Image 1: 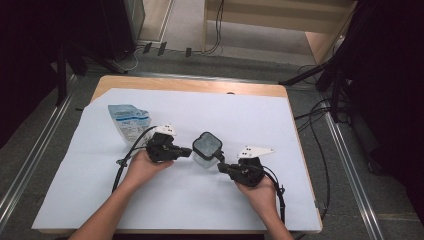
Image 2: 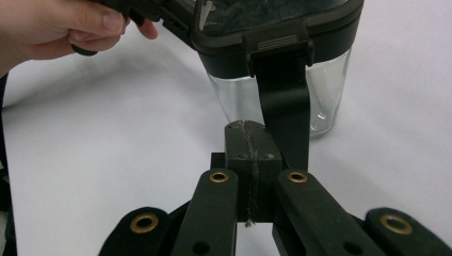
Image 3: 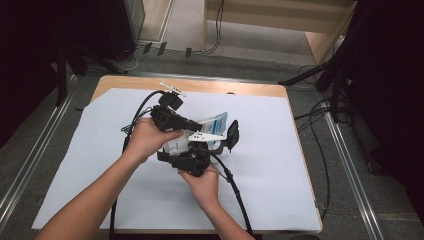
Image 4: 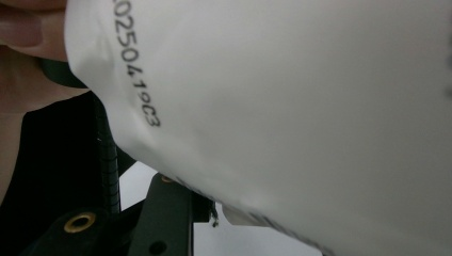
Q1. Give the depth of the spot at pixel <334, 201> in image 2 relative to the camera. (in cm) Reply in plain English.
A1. Relative to the camera, the spot at pixel <334, 201> in image 2 sits at a depth of 6.0 centimeters.

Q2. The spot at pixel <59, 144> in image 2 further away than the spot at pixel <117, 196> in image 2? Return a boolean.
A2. True

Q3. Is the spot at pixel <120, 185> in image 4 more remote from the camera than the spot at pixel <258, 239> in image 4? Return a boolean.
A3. True

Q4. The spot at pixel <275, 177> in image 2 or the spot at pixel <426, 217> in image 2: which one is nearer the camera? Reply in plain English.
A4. Between the spot at pixel <275, 177> in image 2 and the spot at pixel <426, 217> in image 2, the one more in the foreground is the spot at pixel <275, 177> in image 2.

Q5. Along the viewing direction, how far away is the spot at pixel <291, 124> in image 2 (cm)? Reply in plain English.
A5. The range from the camera to the spot at pixel <291, 124> in image 2 is 8.5 centimeters.

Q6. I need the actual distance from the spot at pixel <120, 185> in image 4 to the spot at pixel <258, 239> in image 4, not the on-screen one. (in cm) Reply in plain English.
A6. Going straight from the spot at pixel <120, 185> in image 4 to the spot at pixel <258, 239> in image 4 covers 29.3 centimeters.

